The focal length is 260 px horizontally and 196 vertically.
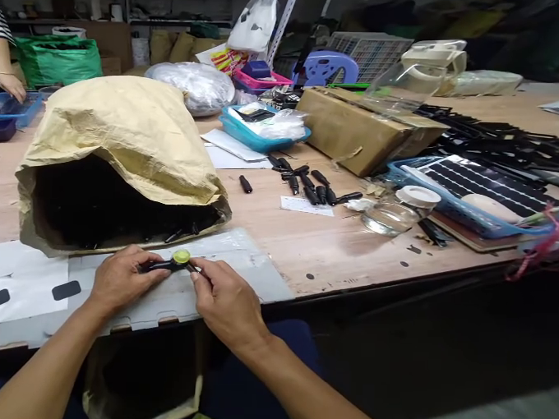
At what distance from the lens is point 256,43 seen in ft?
3.417

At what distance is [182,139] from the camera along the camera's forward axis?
0.455 m

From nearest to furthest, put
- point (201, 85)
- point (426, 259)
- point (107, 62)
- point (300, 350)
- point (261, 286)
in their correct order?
1. point (261, 286)
2. point (300, 350)
3. point (426, 259)
4. point (201, 85)
5. point (107, 62)

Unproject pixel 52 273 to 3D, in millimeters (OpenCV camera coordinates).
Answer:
(-346, 151, 337)

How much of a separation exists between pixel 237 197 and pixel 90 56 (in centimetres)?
108.2

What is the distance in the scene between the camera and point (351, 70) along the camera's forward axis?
172.1 cm

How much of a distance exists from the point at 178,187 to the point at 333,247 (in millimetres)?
333

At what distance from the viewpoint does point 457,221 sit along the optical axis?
0.742m

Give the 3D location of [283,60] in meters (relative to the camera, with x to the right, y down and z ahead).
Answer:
(0.134, -2.707, 3.549)

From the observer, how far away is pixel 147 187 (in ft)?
1.254

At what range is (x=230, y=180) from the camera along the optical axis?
667 mm

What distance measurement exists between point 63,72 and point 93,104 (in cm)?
92.1

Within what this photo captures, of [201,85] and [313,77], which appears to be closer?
[201,85]

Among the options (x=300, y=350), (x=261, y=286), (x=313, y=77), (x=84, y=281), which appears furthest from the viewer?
(x=313, y=77)

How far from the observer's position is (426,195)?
602mm

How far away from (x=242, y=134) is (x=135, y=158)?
472 mm

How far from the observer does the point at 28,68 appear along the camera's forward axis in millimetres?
699

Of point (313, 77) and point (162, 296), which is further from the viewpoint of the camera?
point (313, 77)

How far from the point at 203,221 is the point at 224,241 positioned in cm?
6.1

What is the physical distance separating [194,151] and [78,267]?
34.4cm

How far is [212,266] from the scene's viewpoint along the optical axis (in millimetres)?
374

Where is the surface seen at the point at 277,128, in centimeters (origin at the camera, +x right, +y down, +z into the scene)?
(0.2, -30.6, 77.2)

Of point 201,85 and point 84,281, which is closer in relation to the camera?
point 84,281
